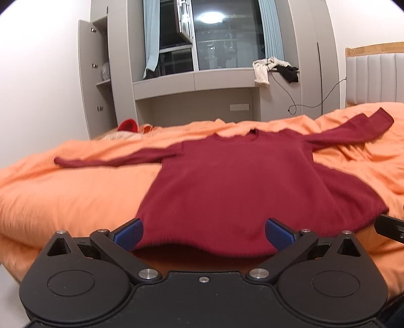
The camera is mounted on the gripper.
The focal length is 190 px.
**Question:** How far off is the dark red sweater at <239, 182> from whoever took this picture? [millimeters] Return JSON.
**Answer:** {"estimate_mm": 330}

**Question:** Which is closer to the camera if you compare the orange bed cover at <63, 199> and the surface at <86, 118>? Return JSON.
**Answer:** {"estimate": "orange bed cover at <63, 199>"}

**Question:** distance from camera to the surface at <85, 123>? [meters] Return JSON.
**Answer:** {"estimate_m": 1.774}

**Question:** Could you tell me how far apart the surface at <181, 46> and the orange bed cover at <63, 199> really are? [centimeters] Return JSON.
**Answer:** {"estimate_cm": 265.3}

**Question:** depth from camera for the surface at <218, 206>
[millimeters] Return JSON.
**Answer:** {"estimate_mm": 269}

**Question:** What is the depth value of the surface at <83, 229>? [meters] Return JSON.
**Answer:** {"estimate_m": 0.250}

